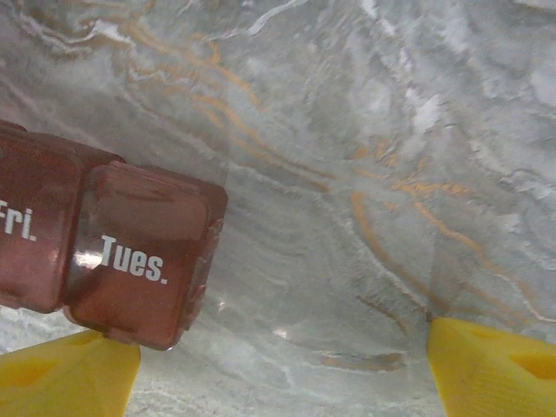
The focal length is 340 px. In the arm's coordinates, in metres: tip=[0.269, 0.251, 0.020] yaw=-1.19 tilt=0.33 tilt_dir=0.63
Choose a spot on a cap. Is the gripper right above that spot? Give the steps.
Cap: at (149, 228)
Where the gripper would land: (284, 327)
Error right in the picture ≈ -0.028 m
Error up in the picture ≈ 0.034 m
Picture right, in the arm's axes = (cos(yaw), sin(yaw)) = (cos(-1.19), sin(-1.19)) = (0.372, -0.928)
Picture up, in the arm's axes = (-sin(yaw), cos(yaw)) = (0.928, 0.372)
Move = error right * picture right + error up * picture up = -0.028 * (0.372, -0.928) + 0.034 * (0.928, 0.372) = (0.021, 0.039) m
Goal = tip + move = (0.269, 0.251) + (0.021, 0.039) = (0.290, 0.290) m
Distance to move = sqrt(0.021^2 + 0.039^2) = 0.044 m
Lined up (within 0.02 m)? 0.044 >= 0.02, so no
